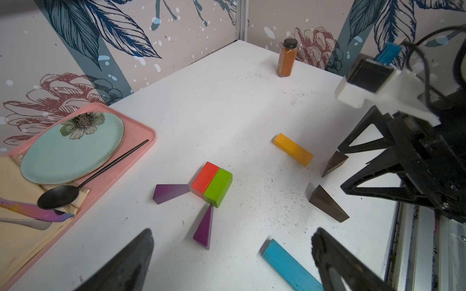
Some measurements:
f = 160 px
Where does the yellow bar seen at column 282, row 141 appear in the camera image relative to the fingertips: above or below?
above
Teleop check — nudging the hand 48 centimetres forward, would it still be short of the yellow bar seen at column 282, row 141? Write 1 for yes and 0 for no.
0
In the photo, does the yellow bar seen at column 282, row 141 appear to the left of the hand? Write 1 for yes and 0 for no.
0
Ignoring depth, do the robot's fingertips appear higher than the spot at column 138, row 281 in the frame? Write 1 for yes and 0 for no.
1
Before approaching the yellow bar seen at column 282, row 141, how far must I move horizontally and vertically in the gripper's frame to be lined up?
12.0 centimetres to the right / 8.7 centimetres down
